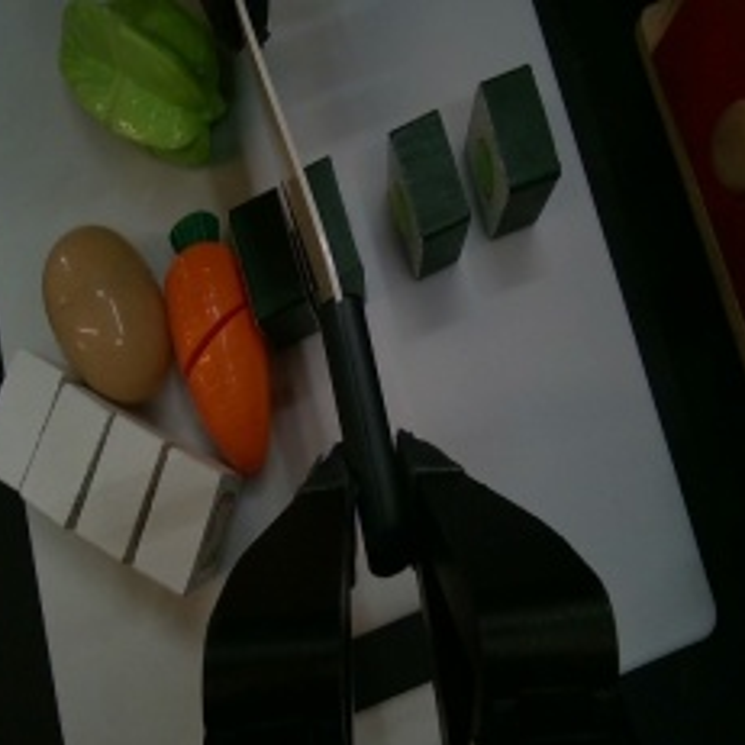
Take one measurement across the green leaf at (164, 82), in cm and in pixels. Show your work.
Actual size ≈ 7.0 cm
Edges: (66, 82), (220, 82)
Size in the image = 220 − 66 = 154 px
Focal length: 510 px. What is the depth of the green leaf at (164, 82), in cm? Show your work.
Depth = focal length × actual size ÷ size in the image = 510 × 7.0 ÷ 154 = 23.2 cm
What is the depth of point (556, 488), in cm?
23.1
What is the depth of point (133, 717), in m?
0.228
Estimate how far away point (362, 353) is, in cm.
12.3
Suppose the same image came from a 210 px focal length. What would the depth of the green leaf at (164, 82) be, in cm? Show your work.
Depth = focal length × actual size ÷ size in the image = 210 × 7.0 ÷ 154 = 9.5 cm
